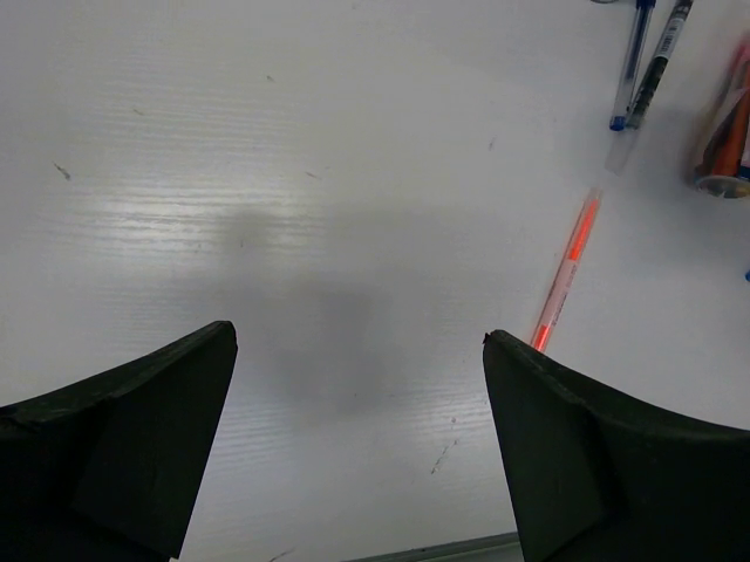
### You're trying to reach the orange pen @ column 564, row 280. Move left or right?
Right

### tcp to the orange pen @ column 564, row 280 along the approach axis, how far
0.123 m

